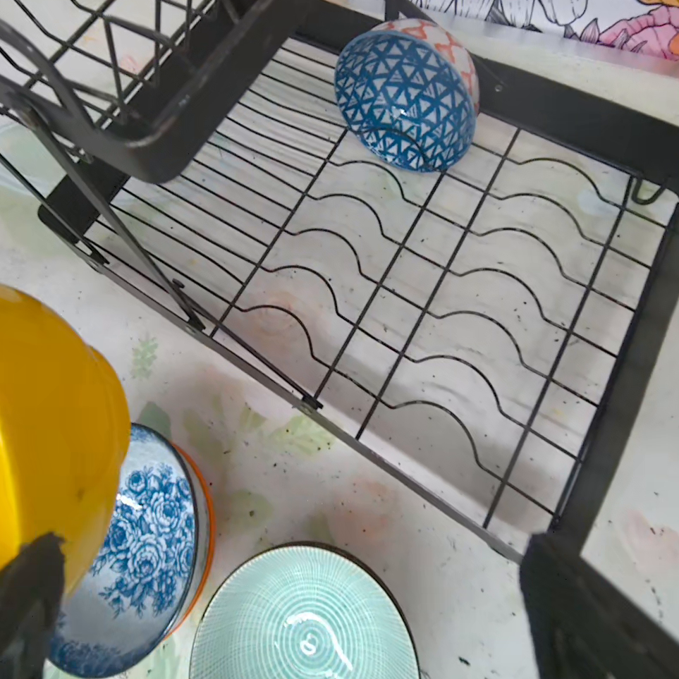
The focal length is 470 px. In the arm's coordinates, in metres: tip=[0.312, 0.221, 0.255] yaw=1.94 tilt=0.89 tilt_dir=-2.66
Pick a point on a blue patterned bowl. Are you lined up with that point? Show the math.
Blue patterned bowl: pixel (407, 95)
Going straight down, the gripper lands at: (340, 527)
Error right in the image ≈ 0.063 m
Error up in the image ≈ 0.265 m
Image right, in the arm's axes = (cos(yaw), sin(yaw)) = (cos(1.94), sin(1.94)) = (-0.361, 0.933)
Image up, in the arm's axes = (-sin(yaw), cos(yaw)) = (-0.933, -0.361)
Move = error right · image right + error up · image up = 0.063 · (-0.361, 0.933) + 0.265 · (-0.933, -0.361) = (-0.270, -0.037) m
Goal = tip + move = (0.312, 0.221) + (-0.270, -0.037) = (0.042, 0.184) m
Length of the move = √((-0.270)² + (-0.037)²) = 0.273 m
Lined up (within 0.02 m)? 0.273 ≥ 0.02, so no
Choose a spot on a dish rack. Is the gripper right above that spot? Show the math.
Dish rack: pixel (657, 282)
Going straight down, the gripper lands at: (340, 527)
Error right in the image ≈ 0.219 m
Error up in the image ≈ 0.139 m
Image right, in the arm's axes = (cos(yaw), sin(yaw)) = (cos(1.94), sin(1.94)) = (-0.361, 0.933)
Image up, in the arm's axes = (-sin(yaw), cos(yaw)) = (-0.933, -0.361)
Move = error right · image right + error up · image up = 0.219 · (-0.361, 0.933) + 0.139 · (-0.933, -0.361) = (-0.209, 0.154) m
Goal = tip + move = (0.312, 0.221) + (-0.209, 0.154) = (0.103, 0.375) m
Length of the move = √((-0.209)² + 0.154²) = 0.260 m
Lined up (within 0.02 m)? 0.260 ≥ 0.02, so no
